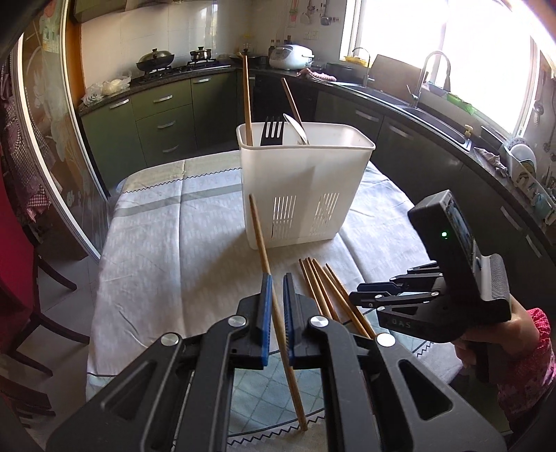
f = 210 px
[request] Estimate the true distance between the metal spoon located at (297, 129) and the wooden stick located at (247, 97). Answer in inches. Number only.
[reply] 2.5
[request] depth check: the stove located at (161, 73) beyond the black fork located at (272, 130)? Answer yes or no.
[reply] Yes
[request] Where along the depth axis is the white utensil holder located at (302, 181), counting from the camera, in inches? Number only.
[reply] 8.4
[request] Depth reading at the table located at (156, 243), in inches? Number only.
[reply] 11.3
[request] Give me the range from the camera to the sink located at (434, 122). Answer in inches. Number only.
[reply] 32.9
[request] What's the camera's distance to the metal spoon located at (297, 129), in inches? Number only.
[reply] 8.5
